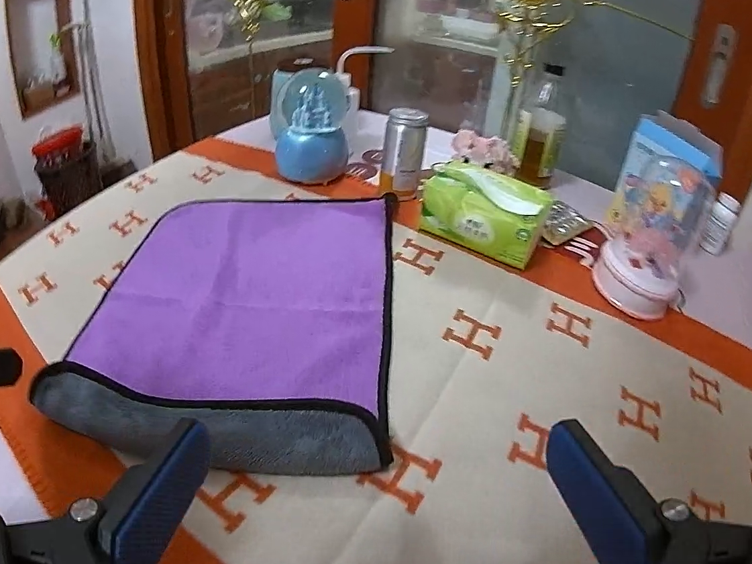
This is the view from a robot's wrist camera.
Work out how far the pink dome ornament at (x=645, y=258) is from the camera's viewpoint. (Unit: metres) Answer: 0.388 metres
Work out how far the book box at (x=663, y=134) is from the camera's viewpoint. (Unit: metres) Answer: 0.412 metres
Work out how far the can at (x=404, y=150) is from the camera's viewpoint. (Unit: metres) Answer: 0.480 metres
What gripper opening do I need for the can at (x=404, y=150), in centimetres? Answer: 5.2 centimetres
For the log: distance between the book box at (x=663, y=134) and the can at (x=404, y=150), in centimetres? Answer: 35.3 centimetres
